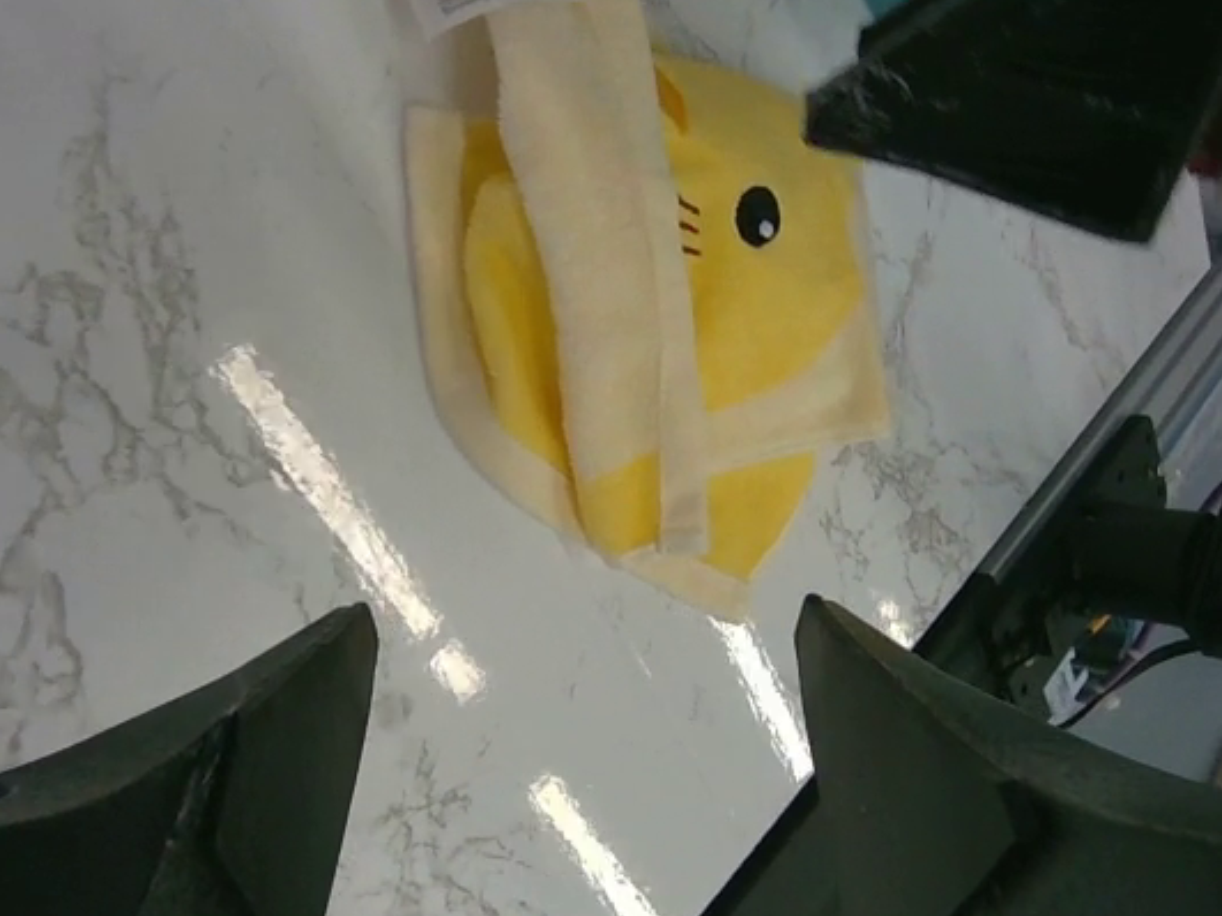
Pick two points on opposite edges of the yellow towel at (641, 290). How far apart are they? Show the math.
Real size ~ 17.4 cm
Edge pixels: (428, 108), (822, 444)
Apparent size = sqrt((822 - 428)**2 + (444 - 108)**2) = 518 px
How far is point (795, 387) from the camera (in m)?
0.313
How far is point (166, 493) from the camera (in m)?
0.233
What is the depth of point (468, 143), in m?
0.263
